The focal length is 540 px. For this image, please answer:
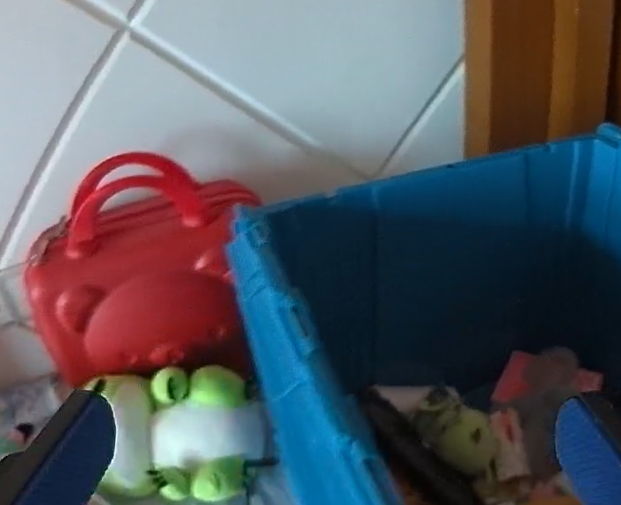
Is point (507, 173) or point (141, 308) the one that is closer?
point (507, 173)

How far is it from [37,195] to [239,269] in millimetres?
373

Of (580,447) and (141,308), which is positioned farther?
(141,308)

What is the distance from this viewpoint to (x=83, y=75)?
0.581m

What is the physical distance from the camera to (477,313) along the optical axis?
0.565 m

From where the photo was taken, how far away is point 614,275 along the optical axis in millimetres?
524

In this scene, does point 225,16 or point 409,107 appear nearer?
point 225,16

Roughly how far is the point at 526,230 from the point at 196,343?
380mm

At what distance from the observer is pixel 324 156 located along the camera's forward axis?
2.494ft

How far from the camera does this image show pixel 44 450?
8.7cm

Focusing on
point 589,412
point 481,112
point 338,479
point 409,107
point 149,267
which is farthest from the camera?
point 409,107

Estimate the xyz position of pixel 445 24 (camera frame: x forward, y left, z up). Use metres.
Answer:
(0.725, -0.194, 0.333)

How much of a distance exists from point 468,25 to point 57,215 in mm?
596

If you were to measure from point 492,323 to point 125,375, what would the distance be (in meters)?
0.418

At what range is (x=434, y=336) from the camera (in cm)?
56.2

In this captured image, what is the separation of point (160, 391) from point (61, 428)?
47.1 centimetres

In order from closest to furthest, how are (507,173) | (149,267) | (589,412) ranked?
(589,412) < (507,173) < (149,267)

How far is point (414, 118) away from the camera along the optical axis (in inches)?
30.96

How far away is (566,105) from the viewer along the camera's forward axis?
0.693 meters

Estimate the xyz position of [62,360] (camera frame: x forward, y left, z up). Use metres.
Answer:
(0.581, 0.291, -0.127)

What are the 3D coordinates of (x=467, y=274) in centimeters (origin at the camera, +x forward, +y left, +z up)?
(53.9, -16.0, -2.3)

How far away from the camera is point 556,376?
0.531 meters

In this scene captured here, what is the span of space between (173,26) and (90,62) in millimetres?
109
